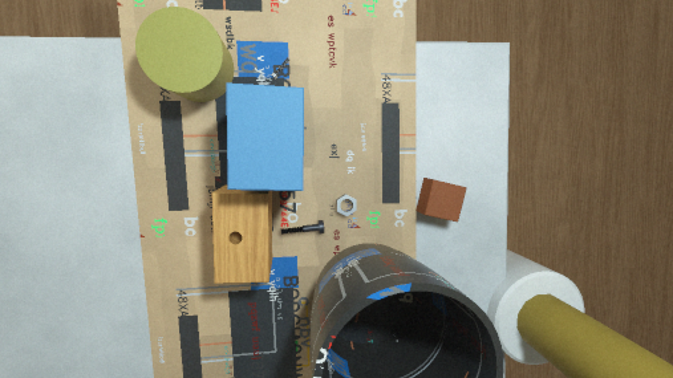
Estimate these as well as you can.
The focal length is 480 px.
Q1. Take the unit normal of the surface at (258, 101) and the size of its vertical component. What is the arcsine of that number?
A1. About 90°

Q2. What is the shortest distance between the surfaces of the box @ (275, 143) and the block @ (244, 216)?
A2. About 0.005 metres

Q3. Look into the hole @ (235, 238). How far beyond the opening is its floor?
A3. About 0.014 metres

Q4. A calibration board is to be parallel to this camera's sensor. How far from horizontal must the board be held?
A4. About 7°

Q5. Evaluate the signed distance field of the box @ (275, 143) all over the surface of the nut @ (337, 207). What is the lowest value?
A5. About 0.034 metres

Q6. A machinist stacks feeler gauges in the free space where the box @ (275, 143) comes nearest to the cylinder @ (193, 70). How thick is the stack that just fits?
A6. About 0.014 metres

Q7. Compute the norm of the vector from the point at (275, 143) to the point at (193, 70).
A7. About 0.081 metres

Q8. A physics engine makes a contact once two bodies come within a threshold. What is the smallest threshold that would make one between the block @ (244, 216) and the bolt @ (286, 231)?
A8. About 0.007 metres

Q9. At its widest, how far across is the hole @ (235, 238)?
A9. About 0.009 metres

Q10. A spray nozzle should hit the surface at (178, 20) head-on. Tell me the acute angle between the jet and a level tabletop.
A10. About 90°

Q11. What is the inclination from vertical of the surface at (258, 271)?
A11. About 90°

